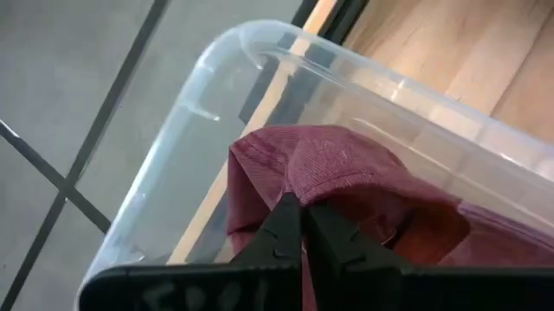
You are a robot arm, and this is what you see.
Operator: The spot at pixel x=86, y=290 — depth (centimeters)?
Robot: 3.6 centimeters
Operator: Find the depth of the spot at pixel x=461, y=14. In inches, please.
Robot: 10.1 inches
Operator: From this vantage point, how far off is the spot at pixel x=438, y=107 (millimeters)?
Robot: 256 millimeters
